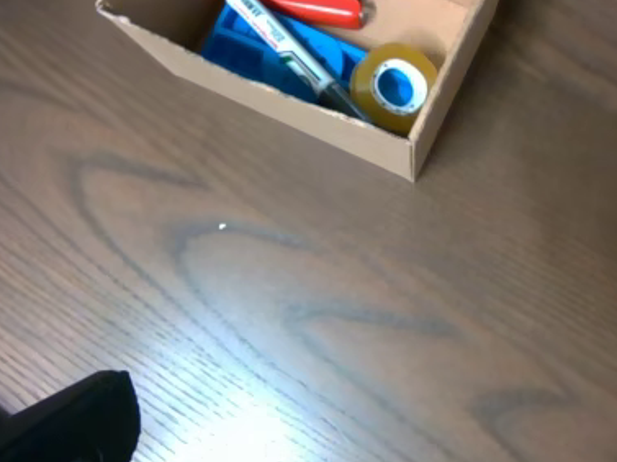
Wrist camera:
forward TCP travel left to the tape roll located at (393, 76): 0.27 metres
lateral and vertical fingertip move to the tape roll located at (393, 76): right 0.01 metres, up 0.01 metres
